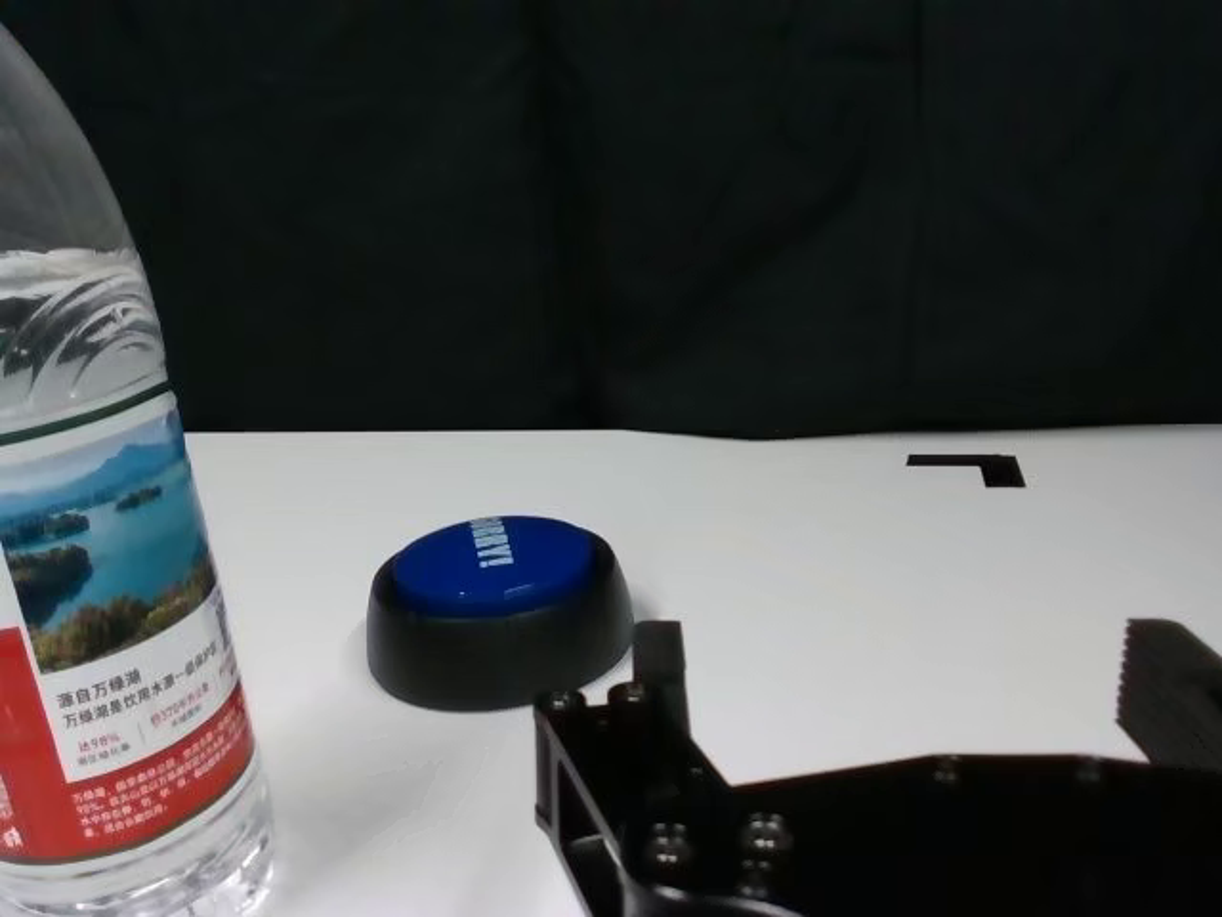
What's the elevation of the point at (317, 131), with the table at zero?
15.8 cm
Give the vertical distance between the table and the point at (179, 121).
16.6 cm
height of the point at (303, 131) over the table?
15.8 cm
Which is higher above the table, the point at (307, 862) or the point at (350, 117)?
The point at (350, 117)
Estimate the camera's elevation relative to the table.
18.1 cm
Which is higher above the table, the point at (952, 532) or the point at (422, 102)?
The point at (422, 102)
